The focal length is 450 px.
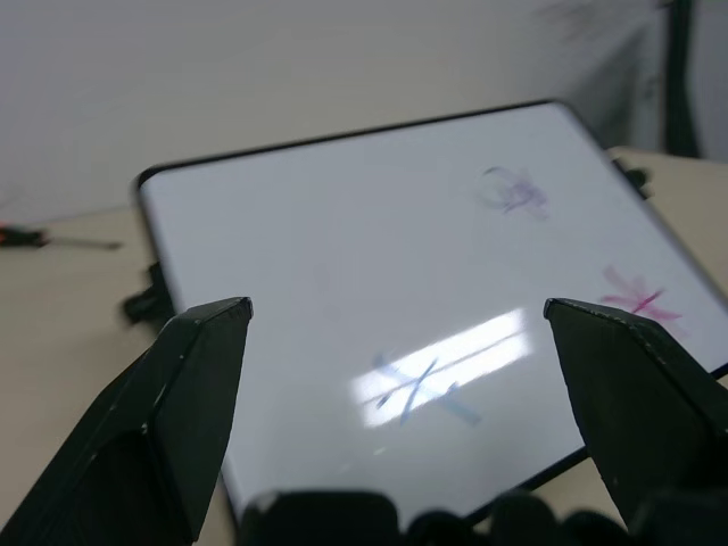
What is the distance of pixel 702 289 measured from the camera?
26.6cm

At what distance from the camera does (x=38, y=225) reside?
0.559 meters

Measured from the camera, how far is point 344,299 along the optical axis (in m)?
0.210

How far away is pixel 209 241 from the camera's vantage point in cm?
20.7

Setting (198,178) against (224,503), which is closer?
(224,503)

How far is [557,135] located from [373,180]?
0.481ft

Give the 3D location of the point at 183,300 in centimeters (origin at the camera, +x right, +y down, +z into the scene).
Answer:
(-7.6, 1.0, 19.1)

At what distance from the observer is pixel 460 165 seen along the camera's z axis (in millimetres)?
269

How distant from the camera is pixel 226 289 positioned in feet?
0.652

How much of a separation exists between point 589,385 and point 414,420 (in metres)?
0.114

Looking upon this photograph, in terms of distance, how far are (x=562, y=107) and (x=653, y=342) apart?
0.300 meters

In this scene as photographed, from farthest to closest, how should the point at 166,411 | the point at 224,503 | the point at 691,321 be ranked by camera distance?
the point at 691,321
the point at 224,503
the point at 166,411

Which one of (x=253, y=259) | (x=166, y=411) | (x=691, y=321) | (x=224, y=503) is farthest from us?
(x=691, y=321)

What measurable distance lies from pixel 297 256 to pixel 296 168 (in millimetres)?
53

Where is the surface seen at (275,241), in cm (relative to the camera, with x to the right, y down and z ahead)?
(-4.2, -1.7, 21.5)

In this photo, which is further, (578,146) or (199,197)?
(578,146)

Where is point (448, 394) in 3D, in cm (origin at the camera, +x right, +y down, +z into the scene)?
(3.8, 5.3, 20.0)

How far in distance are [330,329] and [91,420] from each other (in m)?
0.143

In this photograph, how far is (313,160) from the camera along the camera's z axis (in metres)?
0.243

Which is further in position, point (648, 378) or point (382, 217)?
point (382, 217)

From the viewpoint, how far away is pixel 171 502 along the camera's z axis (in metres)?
0.065

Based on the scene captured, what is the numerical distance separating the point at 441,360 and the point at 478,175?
0.398 feet

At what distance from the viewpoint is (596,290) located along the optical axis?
0.816 feet
